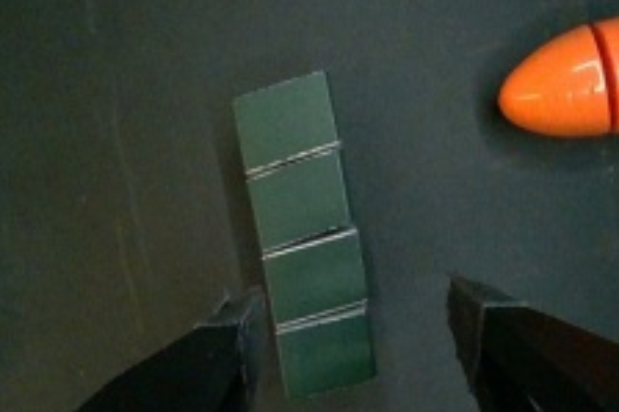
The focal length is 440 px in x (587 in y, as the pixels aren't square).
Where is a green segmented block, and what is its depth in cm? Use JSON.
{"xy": [299, 236], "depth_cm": 16.5}
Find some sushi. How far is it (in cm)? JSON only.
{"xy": [601, 76], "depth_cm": 17.6}
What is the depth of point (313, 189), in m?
0.164
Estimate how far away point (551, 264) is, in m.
0.205
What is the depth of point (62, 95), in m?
0.193
